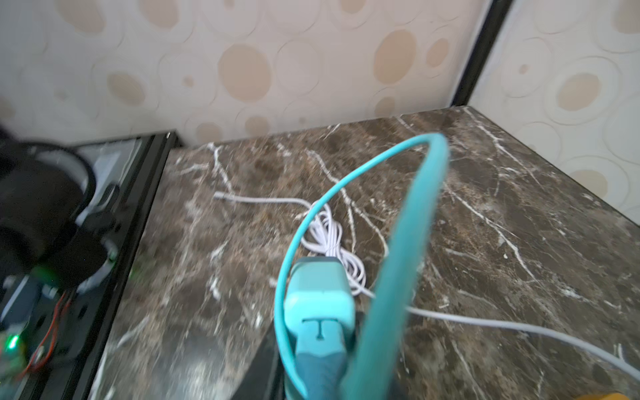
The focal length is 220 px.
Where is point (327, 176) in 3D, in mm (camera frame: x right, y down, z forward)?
(14, -35, 400)

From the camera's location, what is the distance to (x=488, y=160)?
423mm

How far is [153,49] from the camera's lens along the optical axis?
39.7cm

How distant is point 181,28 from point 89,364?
1.521 feet

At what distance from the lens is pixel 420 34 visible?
49.4cm

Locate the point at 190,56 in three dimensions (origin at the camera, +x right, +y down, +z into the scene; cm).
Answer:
(-24.3, -24.8, 41.7)

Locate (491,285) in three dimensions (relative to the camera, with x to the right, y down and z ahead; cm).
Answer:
(20.8, 10.0, 27.1)

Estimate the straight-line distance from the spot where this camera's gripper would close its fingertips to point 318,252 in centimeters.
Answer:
20.9

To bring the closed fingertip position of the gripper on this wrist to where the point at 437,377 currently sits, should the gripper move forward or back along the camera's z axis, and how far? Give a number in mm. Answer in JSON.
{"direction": "forward", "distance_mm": 120}

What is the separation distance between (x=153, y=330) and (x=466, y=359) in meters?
0.330

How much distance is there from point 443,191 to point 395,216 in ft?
0.337

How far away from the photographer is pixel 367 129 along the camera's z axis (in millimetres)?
497

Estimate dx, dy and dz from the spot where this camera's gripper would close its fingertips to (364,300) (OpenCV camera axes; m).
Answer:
(0.053, 0.062, 0.167)

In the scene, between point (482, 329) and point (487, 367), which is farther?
point (482, 329)

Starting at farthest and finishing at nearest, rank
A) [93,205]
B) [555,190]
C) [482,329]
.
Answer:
[555,190]
[93,205]
[482,329]

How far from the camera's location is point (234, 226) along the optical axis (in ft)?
1.090

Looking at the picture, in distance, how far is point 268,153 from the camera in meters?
0.446

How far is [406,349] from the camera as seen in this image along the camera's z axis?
0.229 metres

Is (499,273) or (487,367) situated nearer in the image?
(487,367)

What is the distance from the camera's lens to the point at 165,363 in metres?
0.225

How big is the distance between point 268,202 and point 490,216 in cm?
34.3

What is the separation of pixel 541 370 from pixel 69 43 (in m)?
0.755

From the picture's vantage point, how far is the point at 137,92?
436 millimetres

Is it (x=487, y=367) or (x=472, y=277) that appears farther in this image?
(x=472, y=277)

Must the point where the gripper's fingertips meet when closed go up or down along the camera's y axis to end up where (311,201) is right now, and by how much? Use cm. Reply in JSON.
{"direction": "up", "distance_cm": 4.4}

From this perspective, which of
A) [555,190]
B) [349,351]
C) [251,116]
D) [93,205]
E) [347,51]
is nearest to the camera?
[349,351]

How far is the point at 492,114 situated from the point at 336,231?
52.2 centimetres
